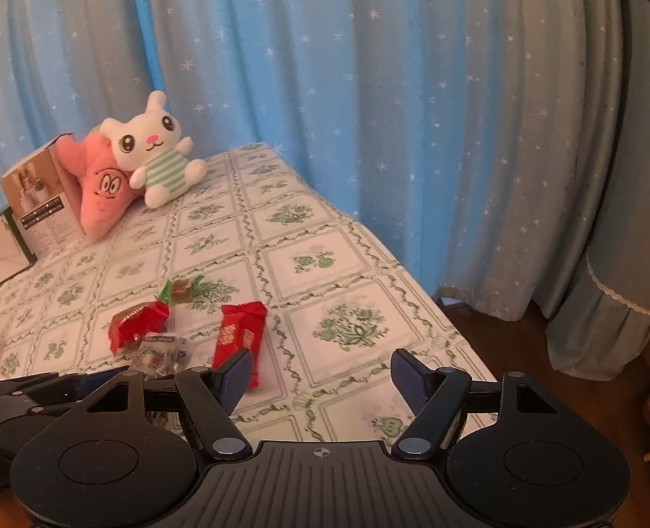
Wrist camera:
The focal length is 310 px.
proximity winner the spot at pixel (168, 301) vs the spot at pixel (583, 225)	the spot at pixel (168, 301)
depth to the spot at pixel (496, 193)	84.4 centimetres
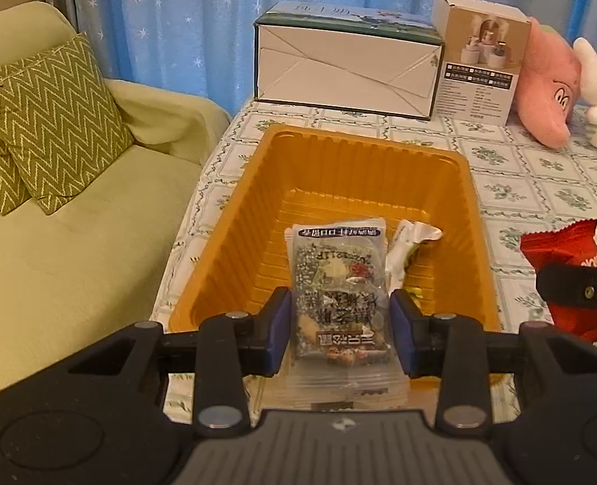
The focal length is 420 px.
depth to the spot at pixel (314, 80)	57.7 centimetres
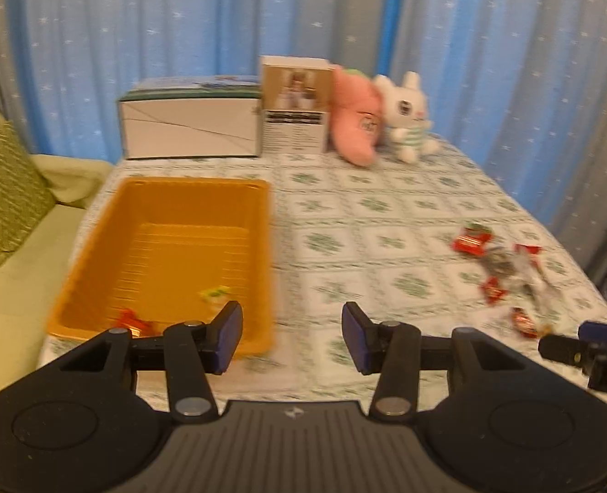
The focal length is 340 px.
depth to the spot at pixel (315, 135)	66.0 centimetres
